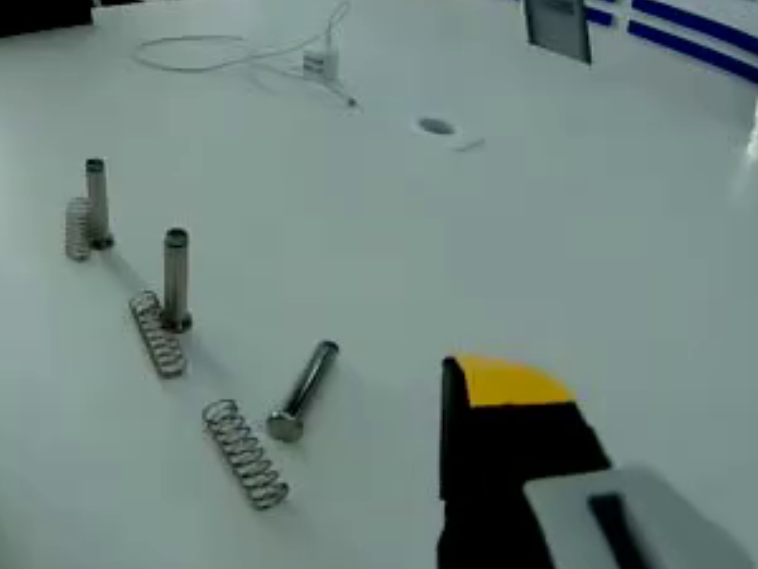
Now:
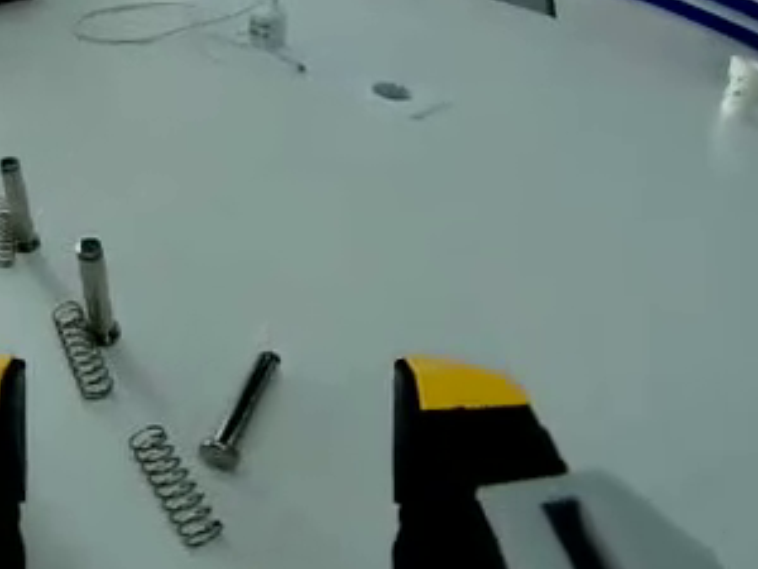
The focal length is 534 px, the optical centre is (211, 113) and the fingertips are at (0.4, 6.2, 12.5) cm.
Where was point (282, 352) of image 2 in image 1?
[339, 343]
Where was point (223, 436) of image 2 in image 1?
[289, 411]
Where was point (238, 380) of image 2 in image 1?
[301, 364]
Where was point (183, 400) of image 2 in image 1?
[249, 381]
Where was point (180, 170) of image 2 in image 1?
[243, 185]
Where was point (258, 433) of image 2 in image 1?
[318, 414]
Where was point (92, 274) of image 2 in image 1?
[173, 263]
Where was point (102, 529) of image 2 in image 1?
[174, 492]
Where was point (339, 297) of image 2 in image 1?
[390, 301]
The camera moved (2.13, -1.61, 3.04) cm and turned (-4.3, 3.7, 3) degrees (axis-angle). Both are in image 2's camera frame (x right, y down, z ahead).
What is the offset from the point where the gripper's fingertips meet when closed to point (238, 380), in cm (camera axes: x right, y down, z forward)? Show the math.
Same point in image 1: (301, 364)
Lens distortion: large, but it mostly cancels out here
Corrected for the turn = (301, 364) rotated by (4.3, -3.7, -3) degrees = (275, 311)
Disparity in y = 311 - 380 = -69 px
Pixels from centre = 311 - 113 = 198 px
Depth = (focal length × move down - pixels from centre × move ahead) / disparity = (534 × (-1.61) - 198 × 3.04) / (-69) = (-859.74 - 601.92) / (-69) = -1461.66 / (-69) = 21.2 cm
Right of the camera ≈ 1.2 cm
Down from the camera ≈ 11.6 cm
From the fingertips = (right, down, depth) - fingertips = (1.2, 11.6, 21.2) - (0.4, 6.2, 12.5) = (0.8, 5.4, 8.7) cm
If I closed now, would that point be between the fingertips? no
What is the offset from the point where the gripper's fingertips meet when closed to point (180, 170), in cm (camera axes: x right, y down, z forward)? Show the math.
Same point in image 1: (243, 185)
Lens distortion: small
Corrected for the turn = (243, 185) rotated by (4.3, -3.7, -3) degrees = (211, 144)
Disparity in x = 211 - 180 = 31 px
Pixels from centre = 211 - 211 = 0 px
Depth = (focal length × move right - pixels from centre × move ahead) / disparity = (534 × 2.13 - 0 × 3.04) / 31 = (1137.42 - 0) / 31 = 1137.42 / 31 = 36.7 cm
Right of the camera = (x - centre x) × depth / focal length = (180 - 211) × 36.7 / 534 = -2.1 cm
Down from the camera = (y - centre y) × depth / focal length = (170 - 113) × 36.7 / 534 = 3.9 cm
From the fingertips = (right, down, depth) - fingertips = (-2.1, 3.9, 36.7) - (0.4, 6.2, 12.5) = (-2.5, -2.3, 24.2) cm
If I closed now, would that point be between the fingertips? no
